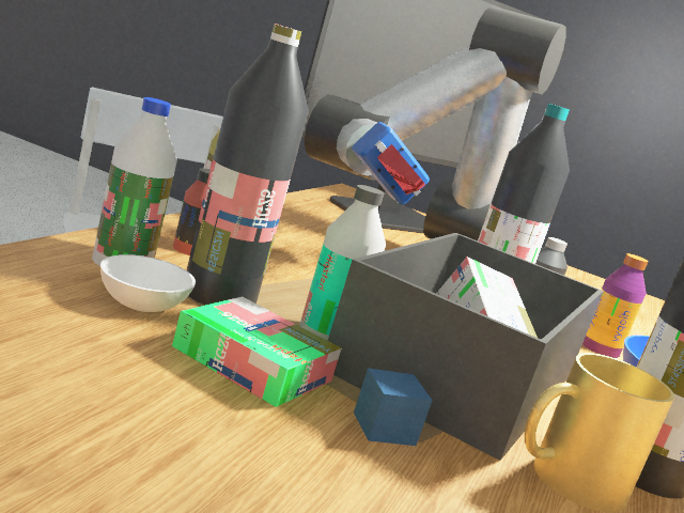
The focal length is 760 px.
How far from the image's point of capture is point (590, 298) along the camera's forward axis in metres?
0.870

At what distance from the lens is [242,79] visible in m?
0.807

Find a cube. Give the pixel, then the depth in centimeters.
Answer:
[391,407], 65.8 centimeters

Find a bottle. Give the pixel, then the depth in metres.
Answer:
(338, 254), 0.806 metres

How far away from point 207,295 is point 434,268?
0.293 metres

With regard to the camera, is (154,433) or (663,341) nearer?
(154,433)

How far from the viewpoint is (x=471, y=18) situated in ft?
4.846

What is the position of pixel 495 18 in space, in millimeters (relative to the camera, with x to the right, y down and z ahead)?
(221, -343, 1101)

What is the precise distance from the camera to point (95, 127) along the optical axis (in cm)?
228.8

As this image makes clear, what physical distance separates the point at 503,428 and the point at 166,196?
0.450 metres

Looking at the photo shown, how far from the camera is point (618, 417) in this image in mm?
638

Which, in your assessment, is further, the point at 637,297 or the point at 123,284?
the point at 637,297

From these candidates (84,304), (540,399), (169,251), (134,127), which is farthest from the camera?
(169,251)

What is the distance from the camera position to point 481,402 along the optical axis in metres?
0.699

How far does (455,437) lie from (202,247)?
34.1cm

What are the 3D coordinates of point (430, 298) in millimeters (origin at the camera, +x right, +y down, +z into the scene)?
(82, 39, 712)

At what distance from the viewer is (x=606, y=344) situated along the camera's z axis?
1.086 meters

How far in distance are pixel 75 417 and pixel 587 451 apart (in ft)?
1.378

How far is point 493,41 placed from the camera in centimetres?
109.3
